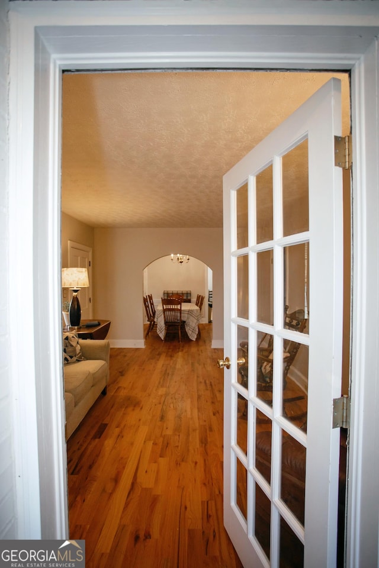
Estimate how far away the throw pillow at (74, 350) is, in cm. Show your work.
Endpoints: (69, 331), (73, 363)
True span ≈ 36.0 cm
Span in the image = √((73 - 69)² + (363 - 331)²) = 32 px
Focal length ≈ 260 px
Depth = focal length × true span / span in the image = 260 × 36.0 / 32 = 292.5 cm
